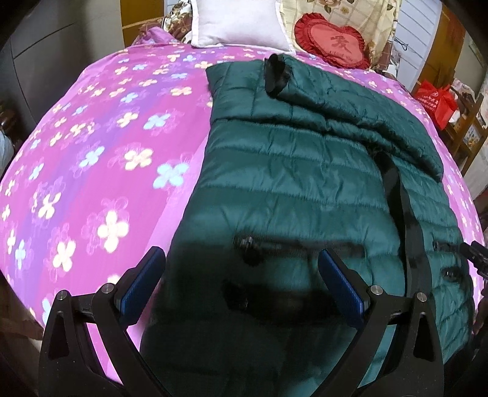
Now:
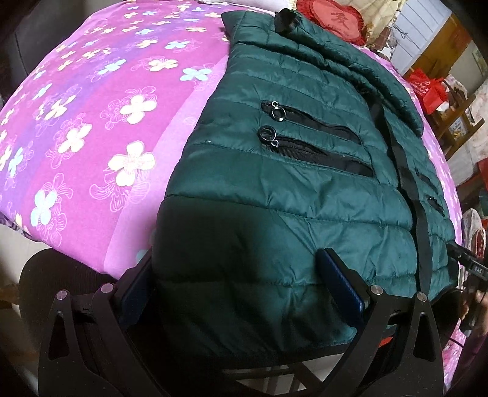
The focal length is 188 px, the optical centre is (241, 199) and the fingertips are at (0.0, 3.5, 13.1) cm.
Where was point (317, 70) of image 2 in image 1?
[317, 140]
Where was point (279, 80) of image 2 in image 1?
[264, 182]
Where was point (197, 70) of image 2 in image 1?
[173, 167]
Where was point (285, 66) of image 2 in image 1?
[274, 150]
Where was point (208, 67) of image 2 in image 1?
[185, 161]
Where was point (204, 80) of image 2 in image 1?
[179, 185]
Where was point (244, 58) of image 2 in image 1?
[222, 149]
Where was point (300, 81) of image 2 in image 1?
[292, 173]
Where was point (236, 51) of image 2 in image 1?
[214, 136]
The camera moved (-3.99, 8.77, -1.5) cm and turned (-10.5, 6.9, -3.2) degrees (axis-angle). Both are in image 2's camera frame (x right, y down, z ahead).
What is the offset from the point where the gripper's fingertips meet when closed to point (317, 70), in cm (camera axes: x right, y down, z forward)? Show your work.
Match in image 1: (317, 140)
Lens distortion: too large to triangulate
Estimated depth ≈ 20.8 cm
Right of the camera ≈ 11.0 cm
Down from the camera ≈ -18.7 cm
From the fingertips = (right, down, depth) - fingertips = (11.0, -18.7, 20.8) - (0.0, 3.5, 13.1) = (11.0, -22.2, 7.7) cm
Would the fingertips close on that exact spot? no
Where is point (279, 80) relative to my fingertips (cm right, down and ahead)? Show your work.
Match in image 1: (264, 182)
Lens distortion: too large to triangulate
Estimated depth ≈ 17.2 cm
Right of the camera ≈ 4.2 cm
Down from the camera ≈ -13.0 cm
From the fingertips = (right, down, depth) - fingertips = (4.2, -13.0, 17.2) - (0.0, 3.5, 13.1) = (4.2, -16.5, 4.1) cm
Would the fingertips close on that exact spot? no
